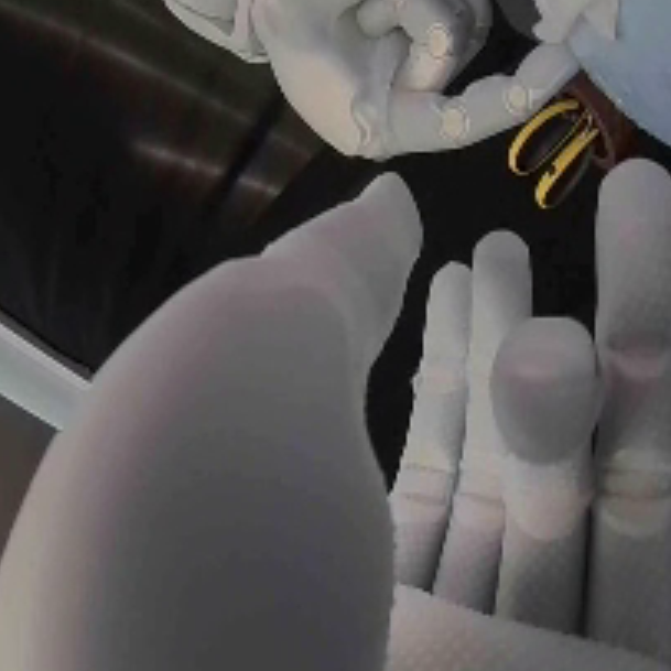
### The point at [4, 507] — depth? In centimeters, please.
Somewhere near 111.9 centimeters.

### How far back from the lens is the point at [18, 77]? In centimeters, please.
It's 98.0 centimeters away.

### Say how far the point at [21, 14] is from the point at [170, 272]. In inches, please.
My estimate is 30.4 inches.

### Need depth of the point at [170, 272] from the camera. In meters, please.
Approximately 1.405 meters.

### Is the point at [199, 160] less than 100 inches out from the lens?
Yep

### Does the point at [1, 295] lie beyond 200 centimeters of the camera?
Nope

